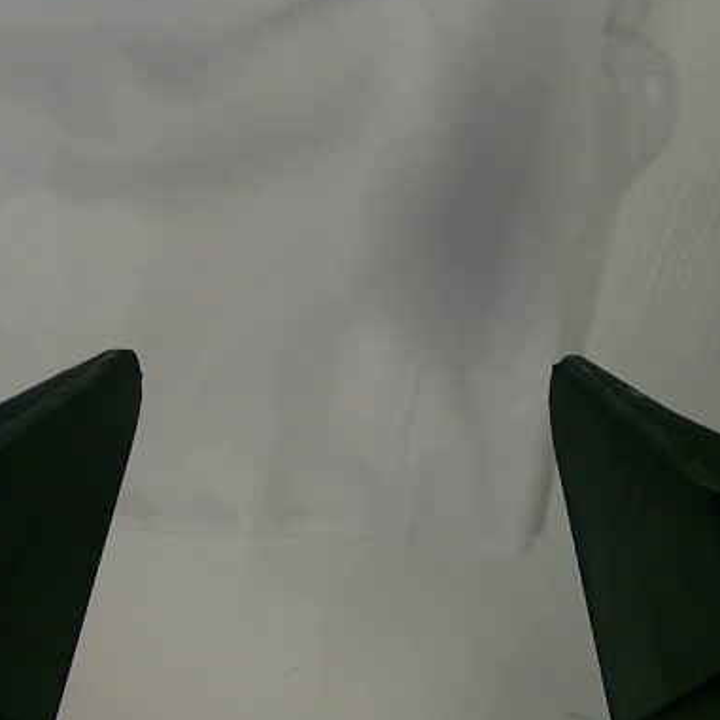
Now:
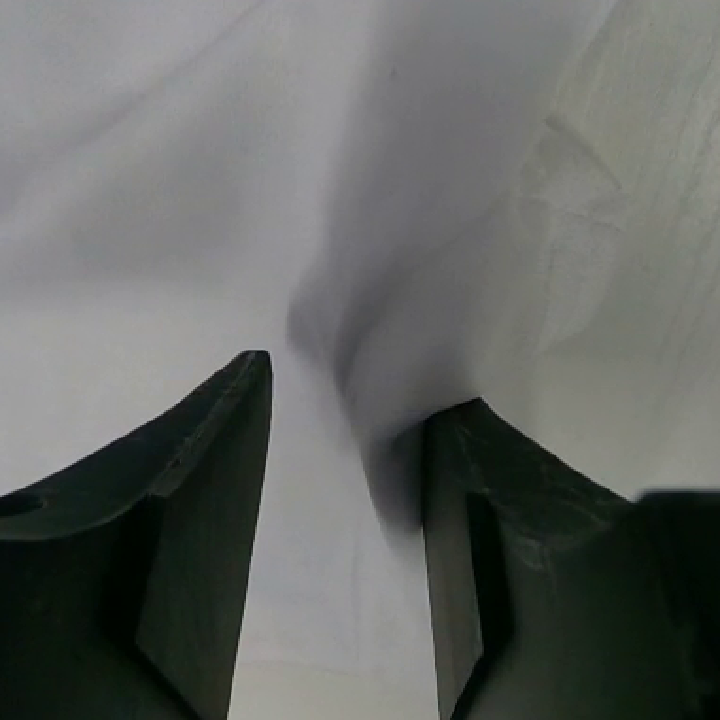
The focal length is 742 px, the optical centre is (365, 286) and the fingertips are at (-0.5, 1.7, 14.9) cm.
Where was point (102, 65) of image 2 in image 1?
out of view
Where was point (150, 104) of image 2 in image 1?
[293, 20]
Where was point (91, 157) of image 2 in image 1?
[248, 57]
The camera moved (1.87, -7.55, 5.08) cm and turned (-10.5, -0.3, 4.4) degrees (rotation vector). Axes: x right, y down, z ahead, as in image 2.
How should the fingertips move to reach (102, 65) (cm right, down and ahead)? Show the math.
Same point in image 1: out of view, so can't triangulate
Depth by eye ≈ 13.8 cm
Right of the camera = (x - centre x) × depth / focal length = (102 - 365) × 13.8 / 742 = -4.9 cm
Down from the camera = (y - centre y) × depth / focal length = (65 - 286) × 13.8 / 742 = -4.1 cm
Offset = (right, down, depth) - fingertips = (-4.9, -4.1, 13.8) - (-0.5, 1.7, 14.9) = (-4.4, -5.8, -1.1) cm
Would closing now pinch that exact spot? no
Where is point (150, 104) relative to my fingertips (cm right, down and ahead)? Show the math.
Same point in image 1: (293, 20)
Lens distortion: small
Corrected for the turn = (293, 20) rotated by (10.5, 0.3, -4.4) degrees = (263, -139)
Disparity in y = -139 - 104 = -243 px
Pixels from centre = -139 - 286 = -425 px
Depth = (focal length × move down - pixels from centre × move ahead) / disparity = (742 × (-7.55) - (-425) × 5.08) / (-243) = (-5602.1 - (-2159)) / (-243) = -3443.1 / (-243) = 14.2 cm
Right of the camera = (x - centre x) × depth / focal length = (150 - 365) × 14.2 / 742 = -4.1 cm
Down from the camera = (y - centre y) × depth / focal length = (104 - 286) × 14.2 / 742 = -3.5 cm
Offset = (right, down, depth) - fingertips = (-4.1, -3.5, 14.2) - (-0.5, 1.7, 14.9) = (-3.6, -5.2, -0.7) cm
Would closing now pinch that exact spot? no
